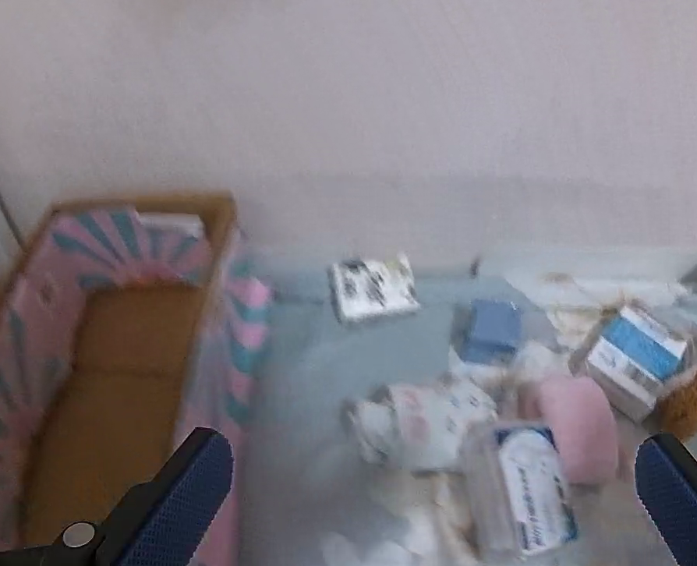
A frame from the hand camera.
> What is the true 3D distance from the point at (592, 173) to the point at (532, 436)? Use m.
0.198 m
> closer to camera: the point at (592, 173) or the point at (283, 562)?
the point at (283, 562)
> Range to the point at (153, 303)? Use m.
0.395 m
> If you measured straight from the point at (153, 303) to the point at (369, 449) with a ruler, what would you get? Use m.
0.223 m
